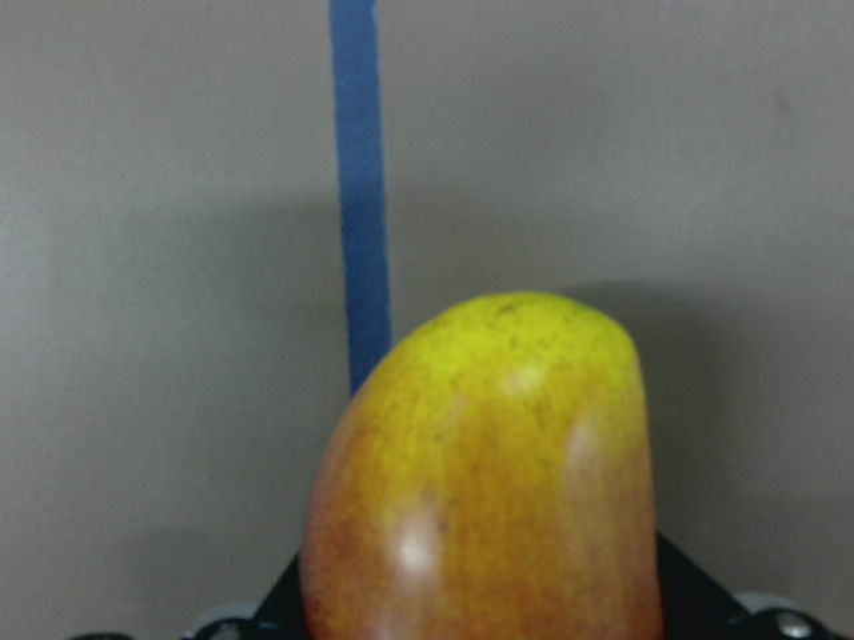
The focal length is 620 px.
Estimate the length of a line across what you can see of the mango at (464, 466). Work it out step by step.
True size ≈ 5.8 cm
Edges: (322, 466), (650, 466)
Size in the image = 650 - 322 = 328 px
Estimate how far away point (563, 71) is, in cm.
13.2
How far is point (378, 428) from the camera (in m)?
0.100
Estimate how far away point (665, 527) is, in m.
0.142
